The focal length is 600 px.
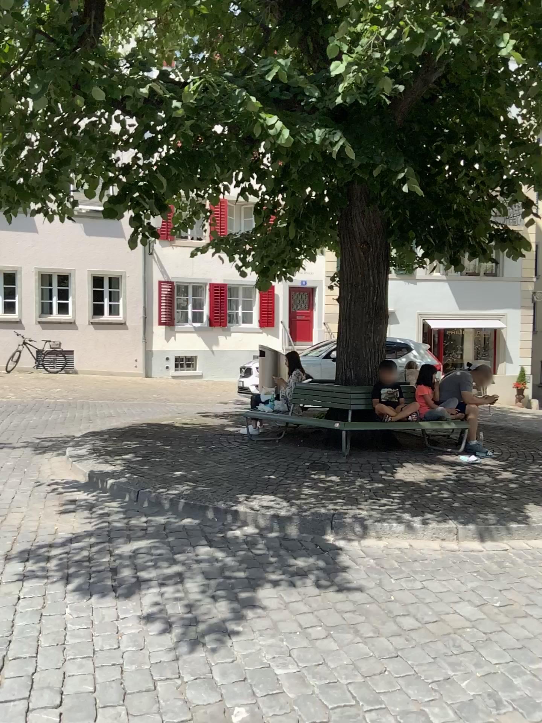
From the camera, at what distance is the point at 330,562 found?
145 inches

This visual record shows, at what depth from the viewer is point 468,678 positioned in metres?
2.53

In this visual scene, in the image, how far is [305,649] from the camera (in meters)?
2.71

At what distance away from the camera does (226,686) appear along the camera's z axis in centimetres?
243

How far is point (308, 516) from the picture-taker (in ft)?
14.7

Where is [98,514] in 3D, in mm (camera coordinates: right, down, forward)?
(-1301, 1160, 4520)

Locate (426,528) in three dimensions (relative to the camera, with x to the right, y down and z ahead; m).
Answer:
(1.08, 1.18, 4.23)

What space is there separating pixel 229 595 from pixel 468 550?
1.60m

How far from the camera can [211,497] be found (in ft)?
16.1

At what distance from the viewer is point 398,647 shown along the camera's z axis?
9.00 feet

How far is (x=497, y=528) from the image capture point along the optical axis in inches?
163

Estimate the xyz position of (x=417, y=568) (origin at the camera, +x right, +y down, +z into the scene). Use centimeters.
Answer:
(87, 124, 360)

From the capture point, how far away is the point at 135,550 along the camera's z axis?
12.5ft

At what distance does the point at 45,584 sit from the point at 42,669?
2.84 feet
